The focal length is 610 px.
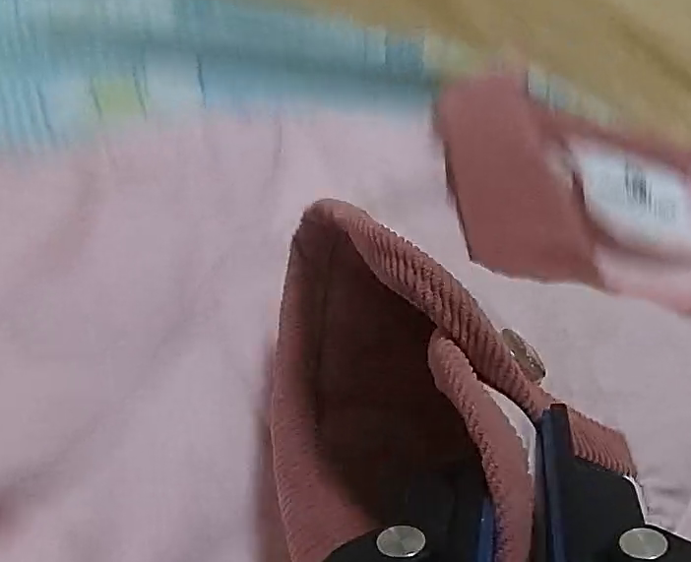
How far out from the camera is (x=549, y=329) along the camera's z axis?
21.8 cm

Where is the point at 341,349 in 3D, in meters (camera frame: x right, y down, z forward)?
(-0.001, 0.017, 0.149)

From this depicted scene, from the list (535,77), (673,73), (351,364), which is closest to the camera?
(351,364)

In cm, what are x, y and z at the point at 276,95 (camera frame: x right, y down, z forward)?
(-4.0, -9.7, 31.3)

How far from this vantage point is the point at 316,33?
0.323 metres

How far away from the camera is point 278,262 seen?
0.715ft

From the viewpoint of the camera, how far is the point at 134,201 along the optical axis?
215 mm

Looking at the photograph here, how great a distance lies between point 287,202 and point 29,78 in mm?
172

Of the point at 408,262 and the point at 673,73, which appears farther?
the point at 673,73

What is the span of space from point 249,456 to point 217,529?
0.025m

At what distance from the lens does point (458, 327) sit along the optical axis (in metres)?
0.119

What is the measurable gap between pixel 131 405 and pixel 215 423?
0.087 ft

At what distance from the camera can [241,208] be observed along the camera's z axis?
22.6 cm

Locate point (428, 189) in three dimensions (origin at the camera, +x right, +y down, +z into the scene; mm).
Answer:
(35, -39, 255)

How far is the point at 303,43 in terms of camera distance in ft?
1.057

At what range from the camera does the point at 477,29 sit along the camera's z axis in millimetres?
408

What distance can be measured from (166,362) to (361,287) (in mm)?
77

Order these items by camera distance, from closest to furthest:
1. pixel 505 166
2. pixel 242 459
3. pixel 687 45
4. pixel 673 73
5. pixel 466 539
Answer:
pixel 466 539, pixel 242 459, pixel 505 166, pixel 673 73, pixel 687 45

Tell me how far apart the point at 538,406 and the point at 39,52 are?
1.026 ft

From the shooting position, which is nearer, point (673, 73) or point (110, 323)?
point (110, 323)

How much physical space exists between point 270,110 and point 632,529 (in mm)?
230

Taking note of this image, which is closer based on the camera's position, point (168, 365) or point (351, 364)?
point (351, 364)

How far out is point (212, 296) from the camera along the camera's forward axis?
203 mm
